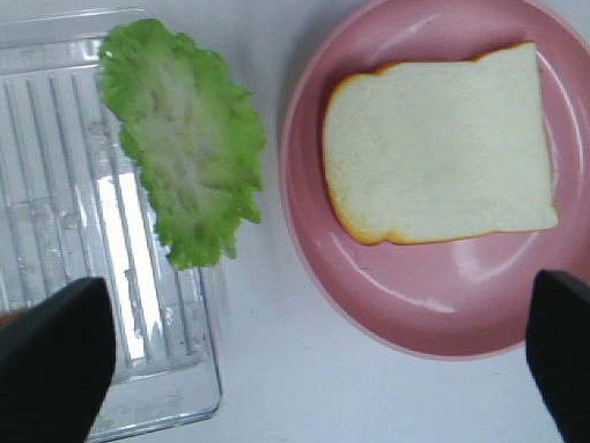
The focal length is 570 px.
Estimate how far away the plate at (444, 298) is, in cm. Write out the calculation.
Physical span ≈ 20.3 cm
Opposite edges: (316, 280), (589, 50)
Span in pixels = √((589 − 316)² + (280 − 50)²) = 357 px
Distance = focal length × physical span ÷ span in pixels = 570 × 20.3 ÷ 357 = 32.4 cm
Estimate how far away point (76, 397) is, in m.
0.10
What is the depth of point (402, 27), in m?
0.33
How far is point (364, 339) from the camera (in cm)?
34.5
